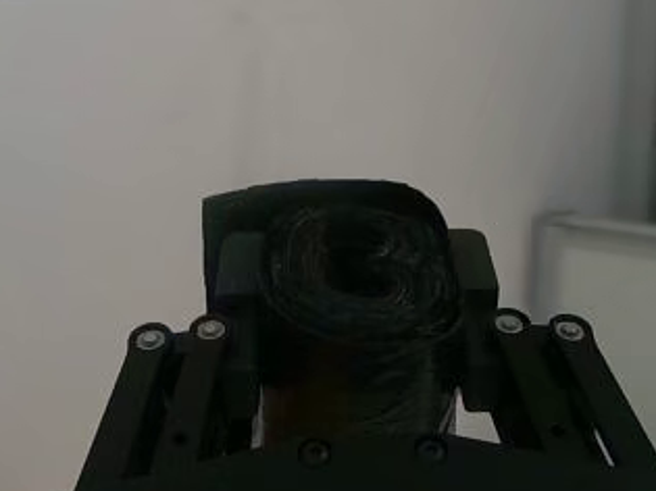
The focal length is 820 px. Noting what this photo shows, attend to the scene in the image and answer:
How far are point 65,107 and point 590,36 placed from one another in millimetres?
702

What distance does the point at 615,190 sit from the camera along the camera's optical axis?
43.26 inches

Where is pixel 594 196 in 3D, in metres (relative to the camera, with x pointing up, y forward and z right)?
(0.064, 1.053, 0.343)

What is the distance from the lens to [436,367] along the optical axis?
160 mm

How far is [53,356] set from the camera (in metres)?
0.45

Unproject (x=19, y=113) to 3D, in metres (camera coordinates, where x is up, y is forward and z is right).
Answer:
(0.064, 0.391, -0.149)

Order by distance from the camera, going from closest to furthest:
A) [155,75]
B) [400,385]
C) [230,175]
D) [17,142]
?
[400,385] < [17,142] < [155,75] < [230,175]

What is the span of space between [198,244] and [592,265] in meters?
0.60

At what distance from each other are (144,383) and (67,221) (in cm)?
30.4

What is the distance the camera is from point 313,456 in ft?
0.40

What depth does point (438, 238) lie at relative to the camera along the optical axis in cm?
17.4

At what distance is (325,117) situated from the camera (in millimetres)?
576

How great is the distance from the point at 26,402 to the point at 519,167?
55.9 centimetres

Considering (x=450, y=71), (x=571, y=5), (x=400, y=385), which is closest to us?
(x=400, y=385)

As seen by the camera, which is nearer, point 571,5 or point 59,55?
point 59,55

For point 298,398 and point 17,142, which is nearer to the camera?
point 298,398

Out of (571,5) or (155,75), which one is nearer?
(155,75)

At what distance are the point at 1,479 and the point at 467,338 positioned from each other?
361 mm

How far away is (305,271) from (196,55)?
0.33 m

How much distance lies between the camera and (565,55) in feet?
2.89

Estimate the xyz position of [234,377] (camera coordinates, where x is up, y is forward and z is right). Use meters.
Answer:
(-0.024, 0.154, -0.017)

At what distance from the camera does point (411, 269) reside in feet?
0.55

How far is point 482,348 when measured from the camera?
15.9 centimetres
